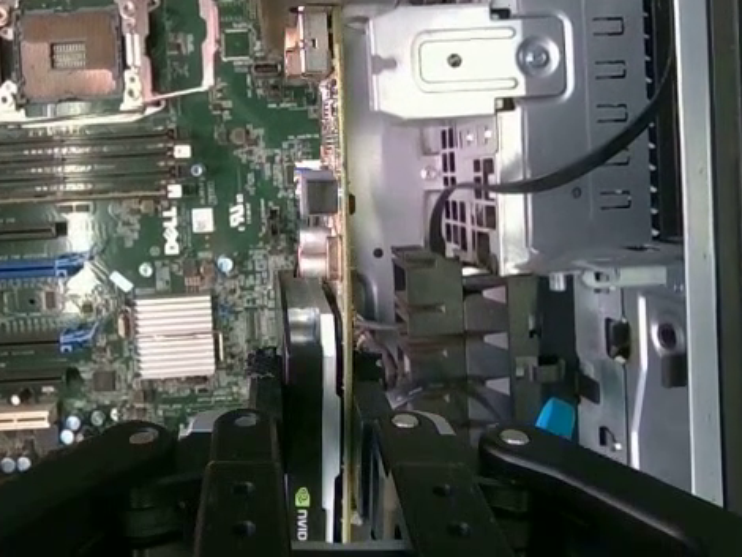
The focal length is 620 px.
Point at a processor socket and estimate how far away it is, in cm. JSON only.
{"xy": [68, 49], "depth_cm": 34.4}
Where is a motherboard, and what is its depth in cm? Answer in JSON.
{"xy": [68, 139], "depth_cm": 34.5}
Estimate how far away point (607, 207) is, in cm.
27.3
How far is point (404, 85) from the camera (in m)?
0.27
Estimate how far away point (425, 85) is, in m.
0.27
